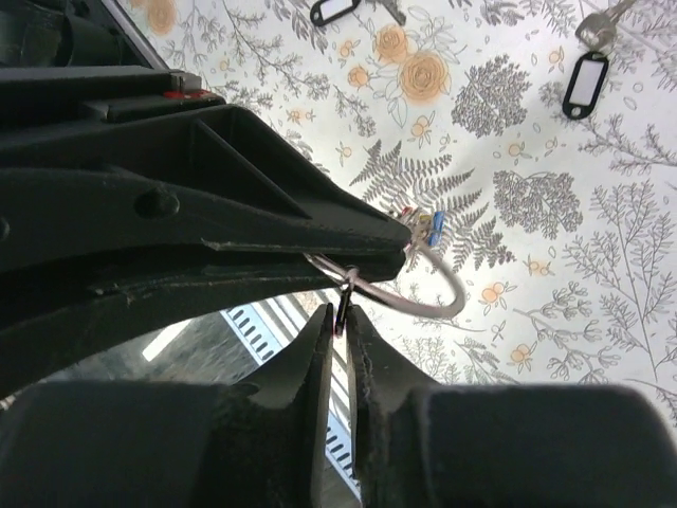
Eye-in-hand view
the black-framed tag at (582, 95) aperture needed ... 2.2 centimeters
